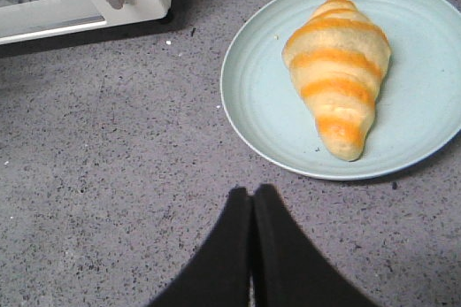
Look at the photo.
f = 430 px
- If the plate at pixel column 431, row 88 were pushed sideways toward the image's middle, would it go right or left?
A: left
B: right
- A: left
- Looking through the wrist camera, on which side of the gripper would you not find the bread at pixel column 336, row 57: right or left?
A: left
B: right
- A: left
